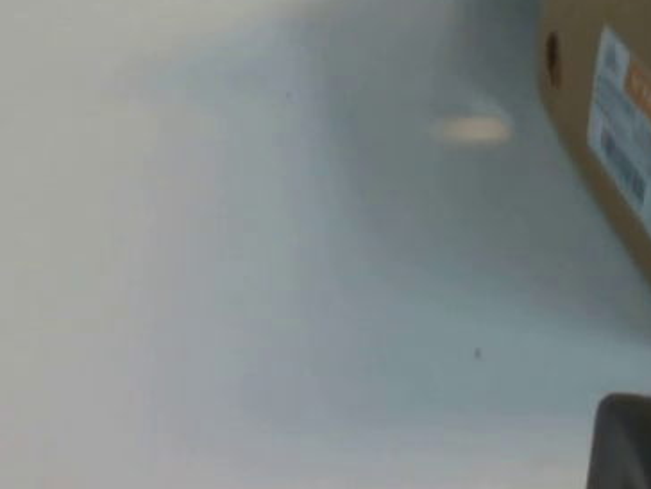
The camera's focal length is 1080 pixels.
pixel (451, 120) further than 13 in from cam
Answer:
yes
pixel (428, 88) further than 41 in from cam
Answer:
no
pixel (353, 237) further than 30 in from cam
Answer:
no
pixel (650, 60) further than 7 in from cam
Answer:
yes
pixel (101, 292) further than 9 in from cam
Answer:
yes
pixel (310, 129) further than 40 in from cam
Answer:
no
